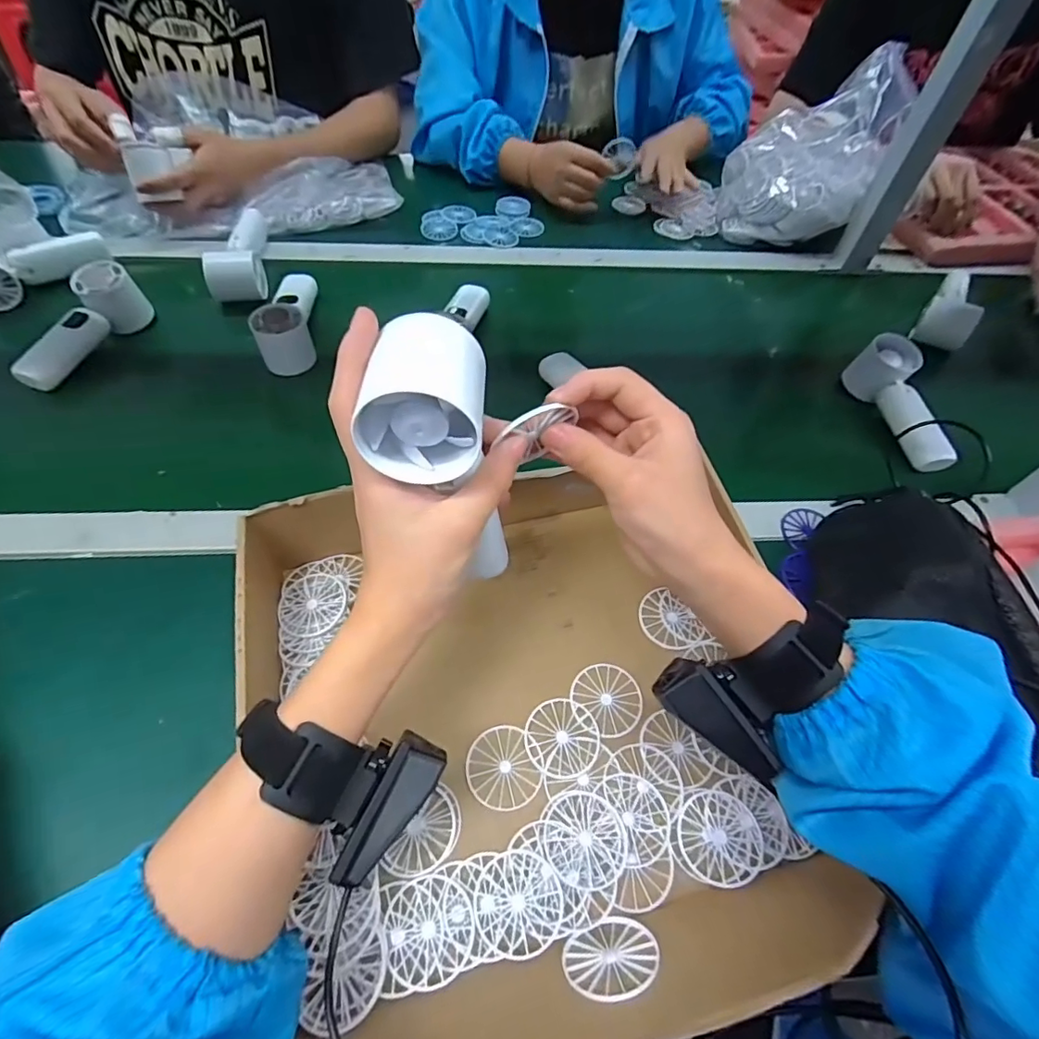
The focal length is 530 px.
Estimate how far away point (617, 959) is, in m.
0.278
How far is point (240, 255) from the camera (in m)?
0.620
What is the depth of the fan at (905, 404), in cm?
54.9
